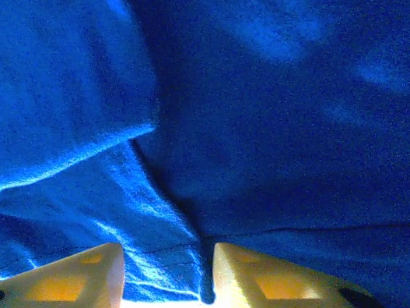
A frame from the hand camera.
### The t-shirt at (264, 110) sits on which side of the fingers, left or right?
right

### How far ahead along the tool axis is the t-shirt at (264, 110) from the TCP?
0.6 cm

